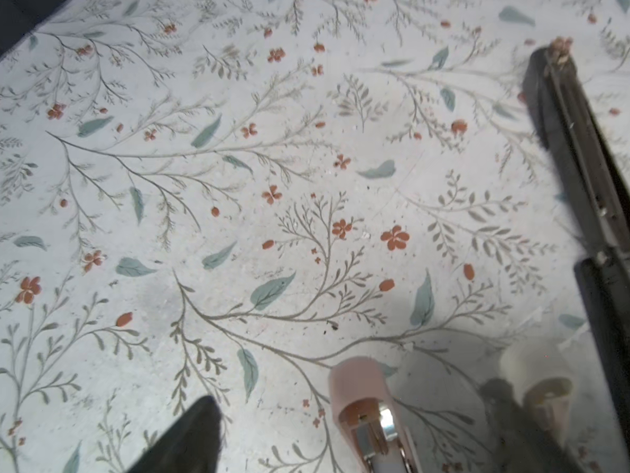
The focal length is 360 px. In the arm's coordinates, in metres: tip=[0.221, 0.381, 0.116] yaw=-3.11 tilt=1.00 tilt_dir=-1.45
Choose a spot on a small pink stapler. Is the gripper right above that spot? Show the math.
Small pink stapler: at (365, 413)
Where the gripper would land: (368, 422)
Gap right in the picture ≈ -0.001 m
Gap up in the picture ≈ 0.003 m
Picture right, in the arm's axes = (cos(yaw), sin(yaw)) = (cos(-3.11), sin(-3.11)) = (-1.000, -0.032)
Picture up, in the arm's axes = (-sin(yaw), cos(yaw)) = (0.032, -1.000)
Move = gap right * picture right + gap up * picture up = -0.001 * (-1.000, -0.032) + 0.003 * (0.032, -1.000) = (0.001, -0.003) m
New position = tip + move = (0.221, 0.381) + (0.001, -0.003) = (0.222, 0.378) m
Length of the move = sqrt(0.001^2 + (-0.003)^2) = 0.003 m
Lined up (within 0.02 m)? 0.003 < 0.02, so yes
